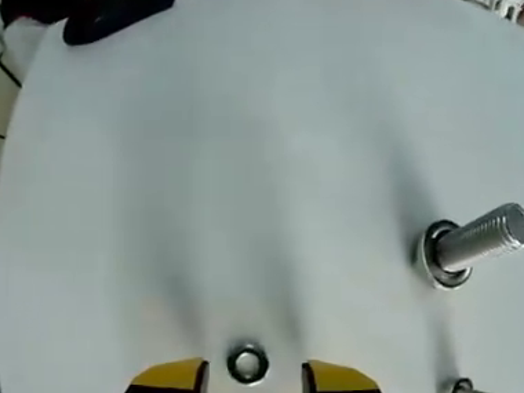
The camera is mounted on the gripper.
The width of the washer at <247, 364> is 0.8 inches.
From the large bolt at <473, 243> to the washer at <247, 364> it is 4.5 inches.
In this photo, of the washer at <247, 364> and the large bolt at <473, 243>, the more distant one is the washer.
